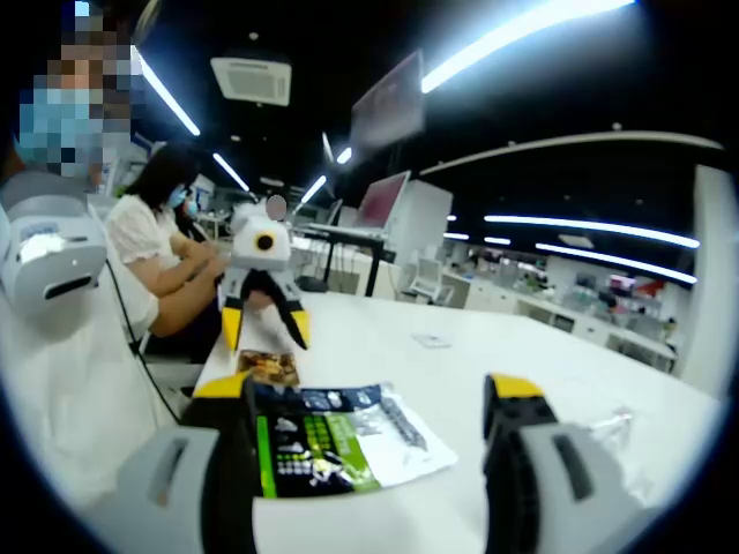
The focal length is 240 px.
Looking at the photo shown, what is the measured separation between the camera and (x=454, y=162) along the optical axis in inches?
138.20

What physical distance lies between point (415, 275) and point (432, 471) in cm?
345.6

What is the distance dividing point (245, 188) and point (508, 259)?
20.139 feet

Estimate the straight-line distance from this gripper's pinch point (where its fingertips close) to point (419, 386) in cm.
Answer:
15.6

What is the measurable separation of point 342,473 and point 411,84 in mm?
914

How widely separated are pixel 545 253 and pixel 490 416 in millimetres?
5702

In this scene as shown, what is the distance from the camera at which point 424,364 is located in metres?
0.319

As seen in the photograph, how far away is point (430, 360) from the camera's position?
33.6 centimetres

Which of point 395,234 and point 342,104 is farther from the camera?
point 395,234

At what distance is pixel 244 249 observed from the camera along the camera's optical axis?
0.276 meters

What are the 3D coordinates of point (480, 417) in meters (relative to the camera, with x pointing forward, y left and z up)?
(0.199, -0.118, -0.150)

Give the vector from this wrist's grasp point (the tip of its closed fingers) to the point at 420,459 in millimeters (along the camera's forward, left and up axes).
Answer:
(7, -28, -81)

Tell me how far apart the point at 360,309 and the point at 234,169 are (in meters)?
5.715

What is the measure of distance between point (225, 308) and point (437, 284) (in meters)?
3.080

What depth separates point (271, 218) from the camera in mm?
300

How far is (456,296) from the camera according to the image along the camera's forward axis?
3.221 metres

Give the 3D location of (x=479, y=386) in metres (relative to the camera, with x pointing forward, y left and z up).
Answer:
(0.270, -0.148, -0.149)

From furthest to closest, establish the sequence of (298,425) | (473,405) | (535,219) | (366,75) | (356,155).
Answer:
(535,219)
(366,75)
(356,155)
(473,405)
(298,425)

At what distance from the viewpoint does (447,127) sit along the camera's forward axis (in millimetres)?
2710

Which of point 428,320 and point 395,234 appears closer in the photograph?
point 428,320

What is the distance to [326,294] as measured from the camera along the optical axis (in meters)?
0.614

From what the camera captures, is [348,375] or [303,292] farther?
[303,292]

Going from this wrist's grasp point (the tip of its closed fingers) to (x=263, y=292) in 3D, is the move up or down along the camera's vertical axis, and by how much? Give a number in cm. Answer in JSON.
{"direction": "up", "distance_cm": 2.9}

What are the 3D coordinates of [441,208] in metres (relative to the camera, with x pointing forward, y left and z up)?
(4.255, -1.381, 1.223)

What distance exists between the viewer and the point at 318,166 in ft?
14.888

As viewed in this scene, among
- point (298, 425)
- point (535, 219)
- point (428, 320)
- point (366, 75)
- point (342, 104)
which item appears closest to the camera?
point (298, 425)

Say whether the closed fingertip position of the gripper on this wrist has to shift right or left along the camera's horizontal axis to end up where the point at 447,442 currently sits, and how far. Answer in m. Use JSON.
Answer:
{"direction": "right", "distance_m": 0.056}
